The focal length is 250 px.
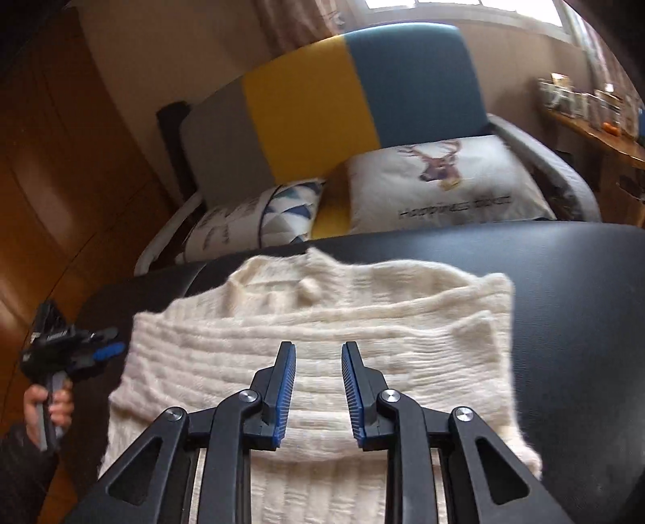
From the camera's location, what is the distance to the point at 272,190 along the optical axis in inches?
28.93

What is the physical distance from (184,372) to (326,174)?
0.710m

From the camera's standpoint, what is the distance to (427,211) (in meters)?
0.483

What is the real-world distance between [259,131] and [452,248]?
0.736 m

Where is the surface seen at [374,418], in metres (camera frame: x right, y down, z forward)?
(0.018, 0.043, 0.067)

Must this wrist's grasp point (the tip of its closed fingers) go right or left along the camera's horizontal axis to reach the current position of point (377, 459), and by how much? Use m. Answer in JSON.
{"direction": "right", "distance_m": 0.037}

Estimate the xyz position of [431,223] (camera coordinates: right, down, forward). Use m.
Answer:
(0.247, -0.124, 0.485)

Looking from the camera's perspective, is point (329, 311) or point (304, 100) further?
point (304, 100)

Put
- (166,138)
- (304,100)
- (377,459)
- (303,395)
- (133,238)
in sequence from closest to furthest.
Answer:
(377,459)
(303,395)
(304,100)
(166,138)
(133,238)

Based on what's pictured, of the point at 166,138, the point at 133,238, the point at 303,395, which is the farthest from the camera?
the point at 133,238

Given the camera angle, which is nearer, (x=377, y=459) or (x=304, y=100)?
(x=377, y=459)

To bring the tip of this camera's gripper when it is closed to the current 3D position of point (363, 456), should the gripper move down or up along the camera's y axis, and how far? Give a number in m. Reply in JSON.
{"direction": "down", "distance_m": 0.076}

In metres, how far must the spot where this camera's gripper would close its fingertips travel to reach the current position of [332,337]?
0.068

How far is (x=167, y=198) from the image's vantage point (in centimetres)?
128.0

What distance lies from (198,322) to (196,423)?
22.7cm

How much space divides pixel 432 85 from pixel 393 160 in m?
0.290

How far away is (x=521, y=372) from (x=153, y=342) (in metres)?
0.386

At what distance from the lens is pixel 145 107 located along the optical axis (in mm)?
826

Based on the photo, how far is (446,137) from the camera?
0.554 metres

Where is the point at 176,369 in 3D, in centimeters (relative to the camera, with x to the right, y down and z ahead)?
(-15.0, 9.5, 22.4)

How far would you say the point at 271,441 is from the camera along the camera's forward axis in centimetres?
6.1

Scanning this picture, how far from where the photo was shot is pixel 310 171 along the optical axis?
29.72 inches

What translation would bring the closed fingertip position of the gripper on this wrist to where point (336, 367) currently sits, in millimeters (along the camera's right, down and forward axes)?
(14, 28, 50)

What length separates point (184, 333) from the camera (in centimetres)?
25.8

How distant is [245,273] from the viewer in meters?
0.282

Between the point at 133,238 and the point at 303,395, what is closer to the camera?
the point at 303,395
